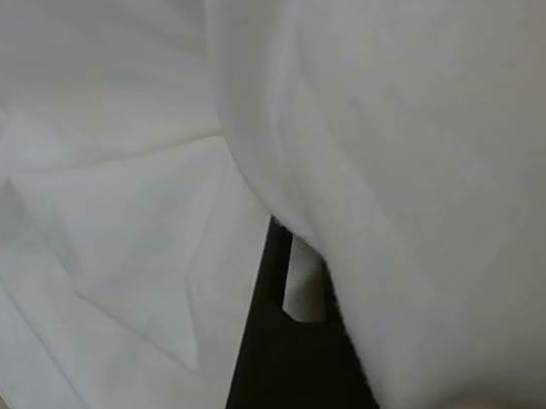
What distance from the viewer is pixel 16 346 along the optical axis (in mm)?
354

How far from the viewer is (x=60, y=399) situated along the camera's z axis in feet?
1.063

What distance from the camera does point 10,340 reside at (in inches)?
14.08

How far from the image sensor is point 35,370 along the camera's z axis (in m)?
0.341
